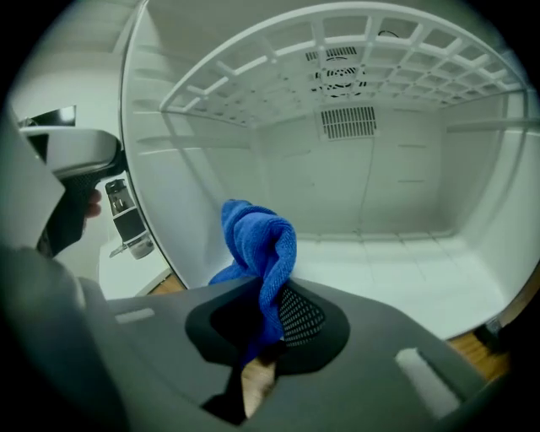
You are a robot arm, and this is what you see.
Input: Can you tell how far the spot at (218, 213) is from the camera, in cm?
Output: 15.7 cm
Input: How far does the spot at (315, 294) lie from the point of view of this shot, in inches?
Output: 2.8 in
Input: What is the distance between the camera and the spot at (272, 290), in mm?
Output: 91 mm
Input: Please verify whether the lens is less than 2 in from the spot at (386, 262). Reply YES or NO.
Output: NO
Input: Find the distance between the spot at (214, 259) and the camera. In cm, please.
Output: 14.7 cm
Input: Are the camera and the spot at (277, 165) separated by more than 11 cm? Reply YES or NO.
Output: YES
